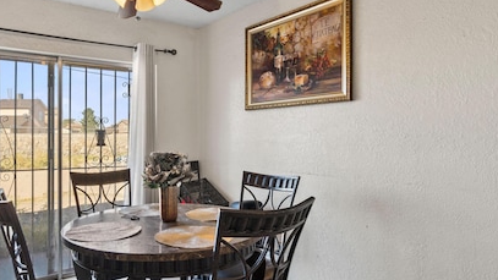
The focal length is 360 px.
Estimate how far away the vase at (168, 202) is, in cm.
213.5
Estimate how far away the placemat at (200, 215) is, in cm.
231.4
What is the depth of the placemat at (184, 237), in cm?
181.2
